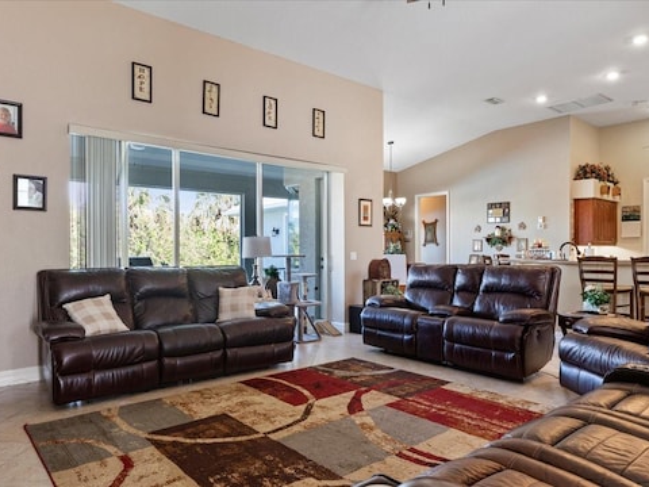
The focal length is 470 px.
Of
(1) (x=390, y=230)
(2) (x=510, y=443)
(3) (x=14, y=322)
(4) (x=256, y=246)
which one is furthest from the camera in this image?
(1) (x=390, y=230)

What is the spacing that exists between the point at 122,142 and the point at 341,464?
388 centimetres

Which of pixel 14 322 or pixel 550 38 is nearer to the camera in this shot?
pixel 14 322

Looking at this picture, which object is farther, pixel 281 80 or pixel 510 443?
pixel 281 80

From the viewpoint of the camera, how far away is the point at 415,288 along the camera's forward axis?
216 inches

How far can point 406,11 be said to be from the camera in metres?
5.12

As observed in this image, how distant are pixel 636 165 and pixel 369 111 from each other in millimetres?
5792

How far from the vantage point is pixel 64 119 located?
14.4 ft

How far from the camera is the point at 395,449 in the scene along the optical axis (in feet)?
9.01

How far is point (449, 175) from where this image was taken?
1065 centimetres

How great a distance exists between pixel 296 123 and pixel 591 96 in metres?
4.94

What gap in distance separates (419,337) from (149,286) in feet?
8.97

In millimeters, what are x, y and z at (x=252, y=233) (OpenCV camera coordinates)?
(-950, -133, 6081)

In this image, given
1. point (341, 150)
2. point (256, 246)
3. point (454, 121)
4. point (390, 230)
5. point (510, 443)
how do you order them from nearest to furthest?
point (510, 443) < point (256, 246) < point (341, 150) < point (454, 121) < point (390, 230)

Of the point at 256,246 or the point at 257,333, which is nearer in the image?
the point at 257,333

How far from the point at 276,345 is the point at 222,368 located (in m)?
0.60

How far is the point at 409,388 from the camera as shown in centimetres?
394

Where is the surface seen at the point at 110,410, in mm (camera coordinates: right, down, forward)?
(-1565, 1218, 3353)

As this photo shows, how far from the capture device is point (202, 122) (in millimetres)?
5386

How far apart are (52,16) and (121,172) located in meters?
1.54

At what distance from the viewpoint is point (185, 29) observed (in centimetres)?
519

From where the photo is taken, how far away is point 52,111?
14.2 ft

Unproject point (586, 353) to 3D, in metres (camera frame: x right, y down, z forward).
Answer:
(1.93, 0.81, 3.53)
